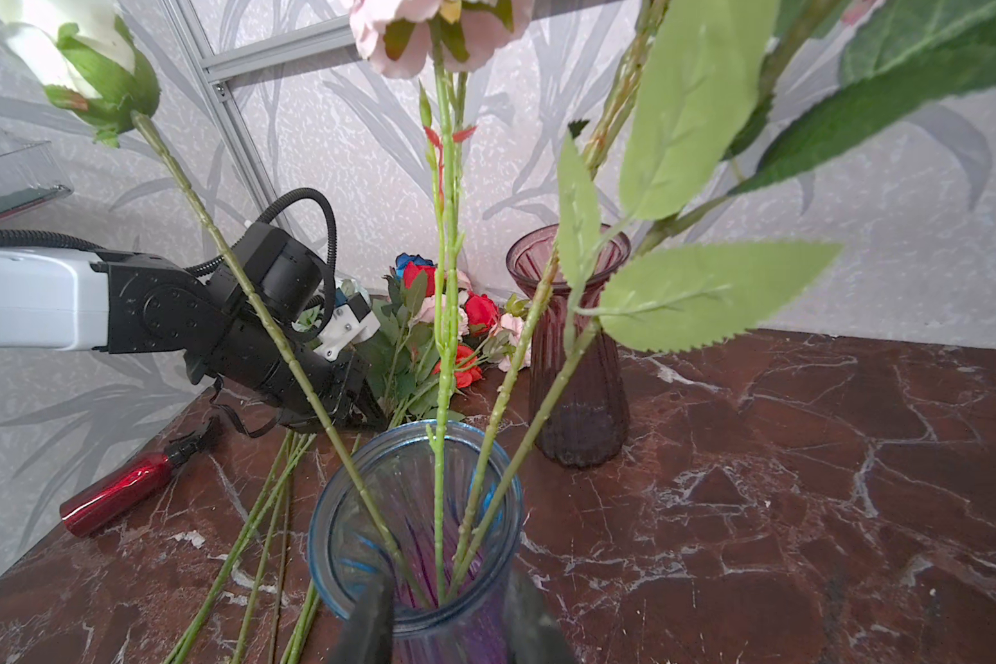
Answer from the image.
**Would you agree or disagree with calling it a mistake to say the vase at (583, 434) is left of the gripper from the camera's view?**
agree

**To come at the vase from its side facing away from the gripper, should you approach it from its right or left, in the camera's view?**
right

